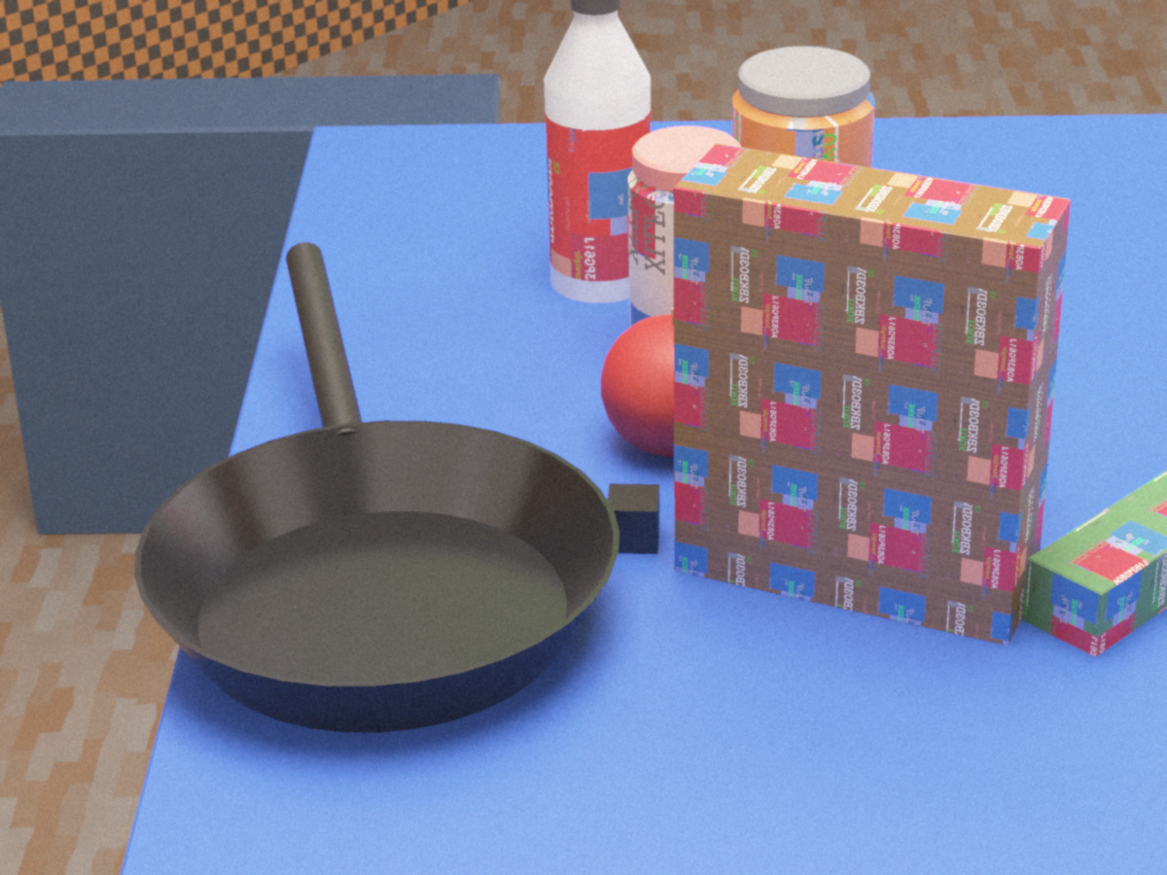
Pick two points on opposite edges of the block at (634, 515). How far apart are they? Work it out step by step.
True size ~ 3.6 cm
Opposite edges: (634, 484), (634, 553)
Apparent size = 553 - 484 = 69 px
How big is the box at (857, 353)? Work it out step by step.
True size ~ 22.5 cm
Opposite edges: (836, 607), (874, 168)
Apparent size = sqrt((874 - 836)**2 + (607 - 168)**2) = 441 px
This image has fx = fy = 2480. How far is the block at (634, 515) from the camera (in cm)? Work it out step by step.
Depth = focal length * true size / apparent size = 2480 * 3.6 / 69 = 129.4 cm
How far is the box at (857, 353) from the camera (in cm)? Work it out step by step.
Depth = focal length * true size / apparent size = 2480 * 22.5 / 441 = 126.5 cm
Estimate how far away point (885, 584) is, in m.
1.233
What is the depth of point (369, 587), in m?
1.271
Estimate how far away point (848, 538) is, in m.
1.229
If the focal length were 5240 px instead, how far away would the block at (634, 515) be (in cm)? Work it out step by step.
Depth = focal length * true size / apparent size = 5240 * 3.6 / 69 = 273.4 cm
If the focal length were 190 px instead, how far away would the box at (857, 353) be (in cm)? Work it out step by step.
Depth = focal length * true size / apparent size = 190 * 22.5 / 441 = 9.7 cm
